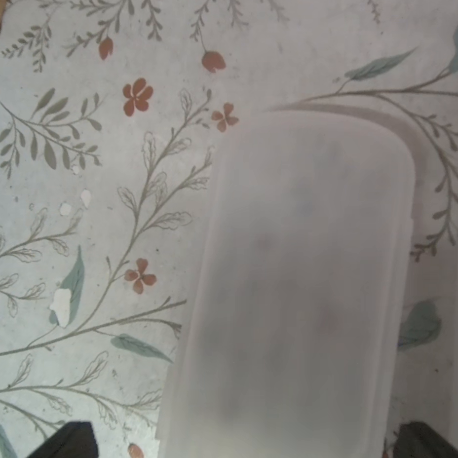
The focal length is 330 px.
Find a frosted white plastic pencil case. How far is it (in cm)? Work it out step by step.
Pixel: (293, 297)
Edge pixels: (188, 326), (395, 356)
Span in pixels = √((395 - 188)² + (356 - 326)²) = 209 px
Real span ≈ 8.3 cm
Depth = focal length · real span / span in pixels = 330 · 8.3 / 209 = 13.1 cm
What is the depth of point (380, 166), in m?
0.133
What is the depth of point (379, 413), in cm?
12.3
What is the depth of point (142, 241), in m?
0.150
